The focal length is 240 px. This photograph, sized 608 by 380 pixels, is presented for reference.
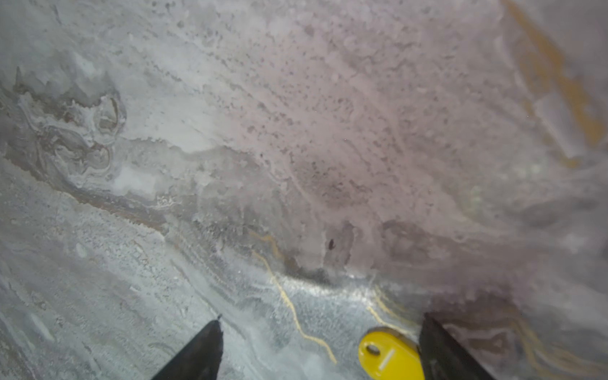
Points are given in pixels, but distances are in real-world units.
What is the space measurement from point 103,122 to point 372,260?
0.162 meters

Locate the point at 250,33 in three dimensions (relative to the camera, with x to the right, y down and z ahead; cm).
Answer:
(-2.1, -5.9, 10.1)

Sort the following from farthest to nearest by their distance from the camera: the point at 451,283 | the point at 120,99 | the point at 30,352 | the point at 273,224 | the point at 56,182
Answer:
1. the point at 30,352
2. the point at 56,182
3. the point at 120,99
4. the point at 273,224
5. the point at 451,283

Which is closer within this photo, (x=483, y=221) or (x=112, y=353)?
(x=483, y=221)

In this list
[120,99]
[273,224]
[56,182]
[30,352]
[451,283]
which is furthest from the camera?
[30,352]

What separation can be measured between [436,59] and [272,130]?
65mm

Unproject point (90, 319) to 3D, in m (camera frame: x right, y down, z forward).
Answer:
(-0.160, 0.092, 0.193)

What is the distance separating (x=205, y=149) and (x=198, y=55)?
3.9cm

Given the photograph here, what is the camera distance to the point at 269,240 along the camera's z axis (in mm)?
115

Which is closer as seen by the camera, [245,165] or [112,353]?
[245,165]

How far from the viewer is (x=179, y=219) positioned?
13.6cm

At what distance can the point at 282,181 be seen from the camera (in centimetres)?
10.7

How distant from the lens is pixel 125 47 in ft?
0.425

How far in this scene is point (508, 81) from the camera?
0.070m

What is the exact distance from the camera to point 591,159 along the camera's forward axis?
65 mm

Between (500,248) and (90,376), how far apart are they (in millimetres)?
301

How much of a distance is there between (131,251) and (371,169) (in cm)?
15.5

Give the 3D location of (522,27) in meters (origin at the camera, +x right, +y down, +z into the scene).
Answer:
(0.063, -0.044, 0.067)

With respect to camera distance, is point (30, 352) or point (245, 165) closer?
point (245, 165)

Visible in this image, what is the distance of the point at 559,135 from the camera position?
67 millimetres

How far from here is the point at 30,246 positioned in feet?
0.680

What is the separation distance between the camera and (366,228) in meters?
0.096
